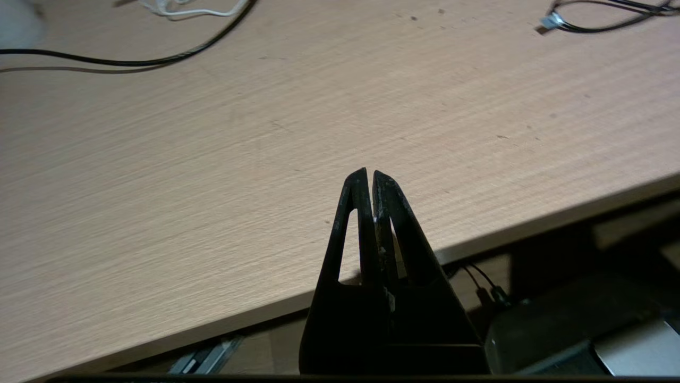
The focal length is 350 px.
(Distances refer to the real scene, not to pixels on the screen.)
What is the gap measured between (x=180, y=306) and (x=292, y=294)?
0.088 m

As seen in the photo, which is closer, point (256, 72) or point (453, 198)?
point (453, 198)

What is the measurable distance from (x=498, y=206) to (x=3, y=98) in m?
0.584

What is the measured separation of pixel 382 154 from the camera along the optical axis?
0.914 feet

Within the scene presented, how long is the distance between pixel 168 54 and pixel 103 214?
0.654ft

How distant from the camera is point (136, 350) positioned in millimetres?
251

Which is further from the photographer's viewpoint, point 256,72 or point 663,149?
point 256,72

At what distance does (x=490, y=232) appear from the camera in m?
0.234

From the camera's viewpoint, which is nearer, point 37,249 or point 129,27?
point 37,249

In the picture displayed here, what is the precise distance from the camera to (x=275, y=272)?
9.91 inches

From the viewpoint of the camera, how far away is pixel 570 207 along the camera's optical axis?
0.755 ft

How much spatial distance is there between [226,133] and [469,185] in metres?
0.224

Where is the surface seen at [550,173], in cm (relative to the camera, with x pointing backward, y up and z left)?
(-24.2, 1.5, -14.8)

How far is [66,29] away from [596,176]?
25.29 inches

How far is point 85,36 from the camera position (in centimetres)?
45.2

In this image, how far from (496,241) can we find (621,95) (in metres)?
0.152

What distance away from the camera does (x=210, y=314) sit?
247mm

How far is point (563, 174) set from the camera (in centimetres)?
24.0

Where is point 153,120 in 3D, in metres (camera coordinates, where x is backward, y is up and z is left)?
(-0.357, 0.078, 0.197)

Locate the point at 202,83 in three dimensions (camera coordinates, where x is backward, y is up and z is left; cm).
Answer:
(-36.6, 12.0, 14.9)

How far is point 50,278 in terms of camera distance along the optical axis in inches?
11.50
